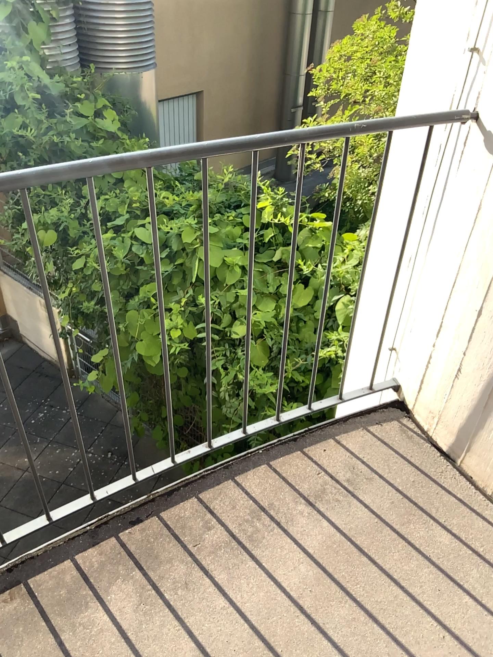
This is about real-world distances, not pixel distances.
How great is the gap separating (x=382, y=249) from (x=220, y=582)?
1.30m

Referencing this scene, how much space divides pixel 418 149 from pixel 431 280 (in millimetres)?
418

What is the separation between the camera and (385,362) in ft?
7.04

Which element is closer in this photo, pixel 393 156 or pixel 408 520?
pixel 408 520

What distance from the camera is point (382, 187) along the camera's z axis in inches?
80.9

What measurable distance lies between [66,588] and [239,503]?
519mm

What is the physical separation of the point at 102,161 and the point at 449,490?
140 centimetres

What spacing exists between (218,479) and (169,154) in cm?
101

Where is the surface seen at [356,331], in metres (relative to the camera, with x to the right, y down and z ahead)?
(0.47, 0.02, 2.34)

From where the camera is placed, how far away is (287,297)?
2.13 metres

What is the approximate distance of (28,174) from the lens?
1031mm

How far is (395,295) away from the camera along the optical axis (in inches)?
78.9

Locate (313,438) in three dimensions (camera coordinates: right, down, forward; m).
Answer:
(0.22, 0.38, 1.86)

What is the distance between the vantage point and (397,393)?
2043mm

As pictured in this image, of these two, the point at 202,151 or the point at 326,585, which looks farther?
the point at 326,585

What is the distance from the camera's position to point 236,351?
406 centimetres

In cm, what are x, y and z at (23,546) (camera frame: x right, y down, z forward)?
(-62, 60, 151)

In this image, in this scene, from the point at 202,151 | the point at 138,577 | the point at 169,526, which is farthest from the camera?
the point at 169,526

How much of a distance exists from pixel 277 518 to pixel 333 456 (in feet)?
1.00

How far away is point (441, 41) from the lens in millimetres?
1587

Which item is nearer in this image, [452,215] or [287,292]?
[452,215]

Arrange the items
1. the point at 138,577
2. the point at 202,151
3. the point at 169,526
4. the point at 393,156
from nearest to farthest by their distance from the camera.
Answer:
1. the point at 202,151
2. the point at 138,577
3. the point at 169,526
4. the point at 393,156

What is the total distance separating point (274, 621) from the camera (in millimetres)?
1381
